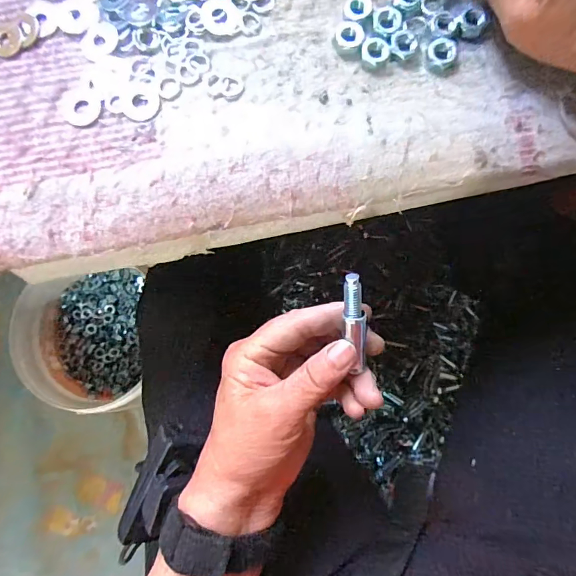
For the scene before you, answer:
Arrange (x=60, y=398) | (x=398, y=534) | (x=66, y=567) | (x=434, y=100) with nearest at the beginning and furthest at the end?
1. (x=434, y=100)
2. (x=398, y=534)
3. (x=60, y=398)
4. (x=66, y=567)

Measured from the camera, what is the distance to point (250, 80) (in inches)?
9.58

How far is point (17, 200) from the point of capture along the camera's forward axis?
228 millimetres

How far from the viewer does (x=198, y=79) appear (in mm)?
245

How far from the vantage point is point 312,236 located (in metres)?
0.677

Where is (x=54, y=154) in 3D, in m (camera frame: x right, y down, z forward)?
(-0.133, -0.076, 0.236)

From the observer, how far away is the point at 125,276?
63.6cm

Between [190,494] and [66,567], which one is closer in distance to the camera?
[190,494]

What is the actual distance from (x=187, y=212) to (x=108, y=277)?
0.457m

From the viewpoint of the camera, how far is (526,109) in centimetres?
23.3

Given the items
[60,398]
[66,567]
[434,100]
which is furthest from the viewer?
[66,567]

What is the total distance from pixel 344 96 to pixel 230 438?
0.662 ft

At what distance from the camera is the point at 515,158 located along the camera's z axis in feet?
0.755

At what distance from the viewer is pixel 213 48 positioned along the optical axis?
9.71 inches

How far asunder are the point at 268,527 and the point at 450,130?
0.252 meters

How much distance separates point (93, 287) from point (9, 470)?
37.4 centimetres

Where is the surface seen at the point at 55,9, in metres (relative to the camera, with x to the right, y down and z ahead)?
(-0.141, -0.168, 0.251)

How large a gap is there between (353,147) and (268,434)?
16.2 centimetres

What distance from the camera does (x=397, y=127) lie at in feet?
0.764

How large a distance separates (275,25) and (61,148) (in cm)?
14.5

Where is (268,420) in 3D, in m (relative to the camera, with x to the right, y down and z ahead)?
(-0.010, 0.069, 0.215)

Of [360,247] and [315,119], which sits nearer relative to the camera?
[315,119]

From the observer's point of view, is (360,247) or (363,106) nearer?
(363,106)
